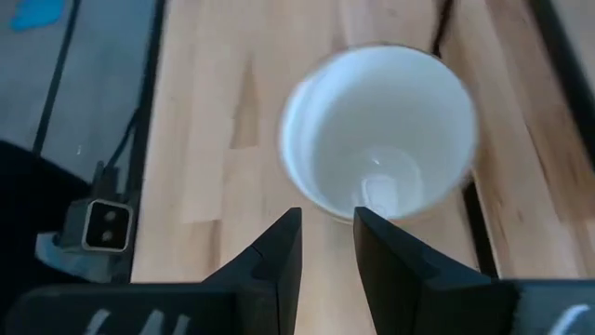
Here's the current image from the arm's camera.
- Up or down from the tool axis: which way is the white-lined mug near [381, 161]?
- down
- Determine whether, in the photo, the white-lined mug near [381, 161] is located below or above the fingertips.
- above
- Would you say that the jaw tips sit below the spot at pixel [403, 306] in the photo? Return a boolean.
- false
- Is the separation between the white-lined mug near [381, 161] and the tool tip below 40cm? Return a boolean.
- true
